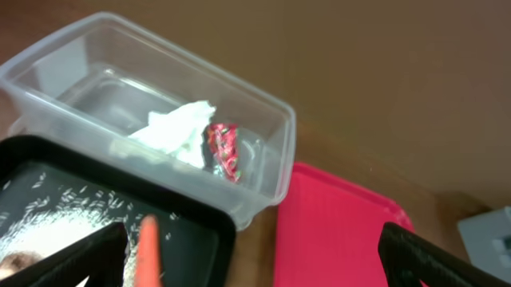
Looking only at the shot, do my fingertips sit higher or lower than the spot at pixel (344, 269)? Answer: higher
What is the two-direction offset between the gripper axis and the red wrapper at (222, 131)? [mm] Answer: 56 millimeters to the left; 99 millimeters down
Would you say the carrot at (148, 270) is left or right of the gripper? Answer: left
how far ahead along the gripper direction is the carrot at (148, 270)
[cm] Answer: 11 centimeters
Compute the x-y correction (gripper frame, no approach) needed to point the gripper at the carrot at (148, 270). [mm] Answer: 110 millimeters to the left; 160 millimeters down
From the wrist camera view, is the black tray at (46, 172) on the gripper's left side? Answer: yes
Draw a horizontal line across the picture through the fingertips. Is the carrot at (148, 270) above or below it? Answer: below
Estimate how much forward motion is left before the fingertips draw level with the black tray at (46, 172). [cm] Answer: 18 centimeters
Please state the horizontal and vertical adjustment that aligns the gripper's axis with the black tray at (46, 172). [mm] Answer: 242 millimeters to the left; 88 millimeters down
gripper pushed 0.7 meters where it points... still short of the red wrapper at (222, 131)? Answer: no
